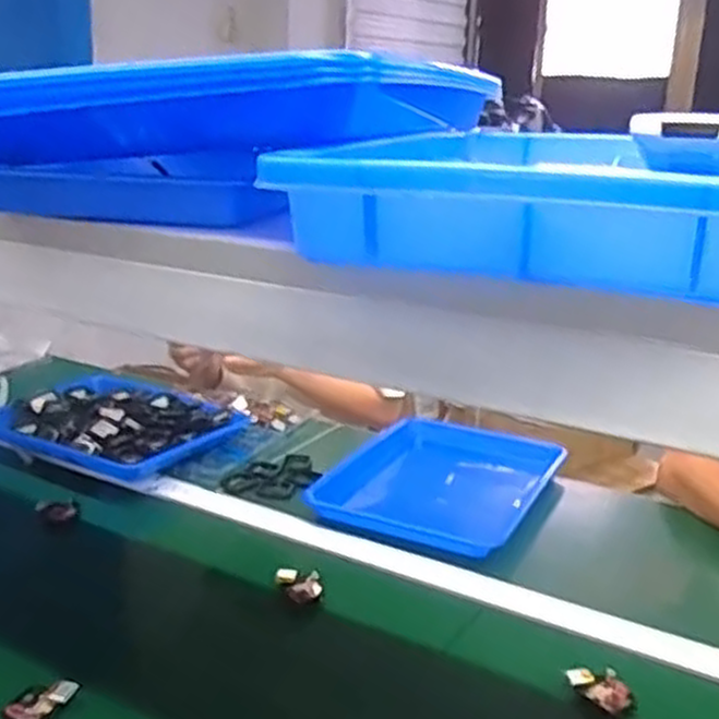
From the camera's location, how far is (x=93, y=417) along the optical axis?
1149mm

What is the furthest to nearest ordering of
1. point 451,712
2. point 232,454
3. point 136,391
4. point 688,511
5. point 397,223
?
point 136,391
point 232,454
point 688,511
point 451,712
point 397,223

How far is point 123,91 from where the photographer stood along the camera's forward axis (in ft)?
1.276

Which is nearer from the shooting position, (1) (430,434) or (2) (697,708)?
(2) (697,708)

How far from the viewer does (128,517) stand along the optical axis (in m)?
1.018

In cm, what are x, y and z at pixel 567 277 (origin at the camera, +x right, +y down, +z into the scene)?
(7.7, -3.0, 32.0)

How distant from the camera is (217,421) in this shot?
3.803 feet

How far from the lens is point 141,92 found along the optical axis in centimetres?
38.9

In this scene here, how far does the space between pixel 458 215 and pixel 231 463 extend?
85.0cm

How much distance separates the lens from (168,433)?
3.738ft

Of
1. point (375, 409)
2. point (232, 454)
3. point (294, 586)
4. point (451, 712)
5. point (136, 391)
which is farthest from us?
point (375, 409)

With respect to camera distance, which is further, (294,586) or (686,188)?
(294,586)

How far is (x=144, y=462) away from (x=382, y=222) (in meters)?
0.806

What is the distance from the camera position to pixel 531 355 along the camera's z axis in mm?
357

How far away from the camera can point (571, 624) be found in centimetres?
85.0

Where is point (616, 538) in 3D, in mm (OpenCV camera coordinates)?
(306, 213, 1023)

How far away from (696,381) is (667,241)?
2.27 inches

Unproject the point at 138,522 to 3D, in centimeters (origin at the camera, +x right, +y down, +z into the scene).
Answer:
(-26.1, 19.2, 101.2)

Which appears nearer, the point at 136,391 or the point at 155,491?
the point at 155,491

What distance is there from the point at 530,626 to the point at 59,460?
24.70 inches

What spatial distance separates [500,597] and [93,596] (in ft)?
5.129

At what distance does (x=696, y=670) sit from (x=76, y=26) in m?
2.351

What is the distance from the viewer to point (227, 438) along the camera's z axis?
3.817ft
